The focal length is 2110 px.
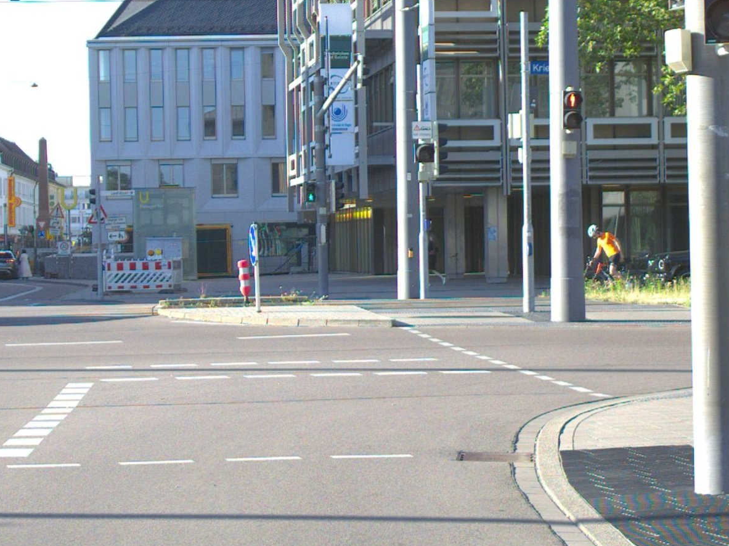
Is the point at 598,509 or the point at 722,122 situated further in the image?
the point at 722,122

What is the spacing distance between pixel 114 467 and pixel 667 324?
56.3 ft

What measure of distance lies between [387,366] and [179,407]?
5.16 m

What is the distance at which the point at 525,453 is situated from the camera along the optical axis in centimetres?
1430

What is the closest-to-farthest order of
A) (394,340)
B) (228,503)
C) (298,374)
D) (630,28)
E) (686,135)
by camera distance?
1. (228,503)
2. (298,374)
3. (394,340)
4. (630,28)
5. (686,135)

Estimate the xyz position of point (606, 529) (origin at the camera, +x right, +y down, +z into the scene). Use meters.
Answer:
(1.23, 1.30, 10.77)

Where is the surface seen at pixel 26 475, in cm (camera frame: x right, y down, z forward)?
(-208, 124, 1297)

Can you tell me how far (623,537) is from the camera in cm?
1048

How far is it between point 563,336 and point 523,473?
13.9 m

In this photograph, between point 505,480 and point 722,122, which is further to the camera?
point 722,122

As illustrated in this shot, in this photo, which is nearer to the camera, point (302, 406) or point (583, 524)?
point (583, 524)

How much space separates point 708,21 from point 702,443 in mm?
48685

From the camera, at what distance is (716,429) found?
15562 mm

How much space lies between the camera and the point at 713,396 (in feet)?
61.9

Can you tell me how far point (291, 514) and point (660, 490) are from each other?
2.26 m

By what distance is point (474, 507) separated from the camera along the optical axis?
11.6 m

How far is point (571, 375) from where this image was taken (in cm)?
2160

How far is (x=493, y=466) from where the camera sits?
13.5m

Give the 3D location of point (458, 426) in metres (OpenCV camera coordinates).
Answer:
(0.71, 1.16, 16.05)

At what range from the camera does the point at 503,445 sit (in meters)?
14.7

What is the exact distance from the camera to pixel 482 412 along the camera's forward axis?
56.9 feet

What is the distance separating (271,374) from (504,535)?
1121 cm

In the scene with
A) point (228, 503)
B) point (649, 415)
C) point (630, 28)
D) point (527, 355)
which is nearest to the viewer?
point (228, 503)
